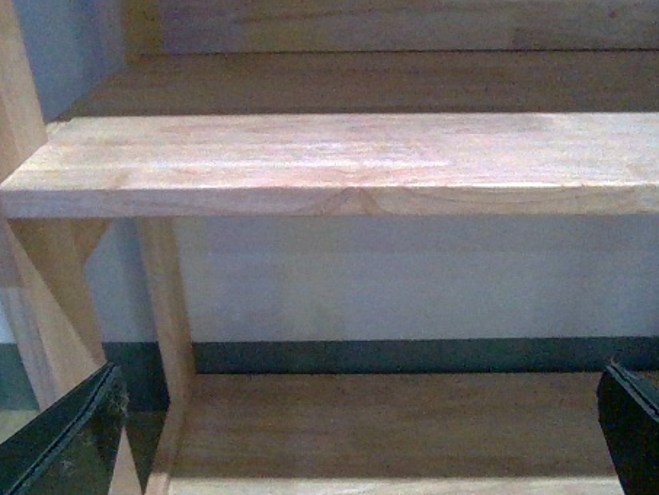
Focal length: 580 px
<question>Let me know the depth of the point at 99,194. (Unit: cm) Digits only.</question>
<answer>28.4</answer>
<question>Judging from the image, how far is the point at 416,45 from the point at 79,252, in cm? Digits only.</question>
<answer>34.8</answer>
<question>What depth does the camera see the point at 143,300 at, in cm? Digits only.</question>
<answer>65.4</answer>
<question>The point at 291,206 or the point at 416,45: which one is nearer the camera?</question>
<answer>point at 291,206</answer>
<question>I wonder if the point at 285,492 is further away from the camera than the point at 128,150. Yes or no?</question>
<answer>Yes</answer>
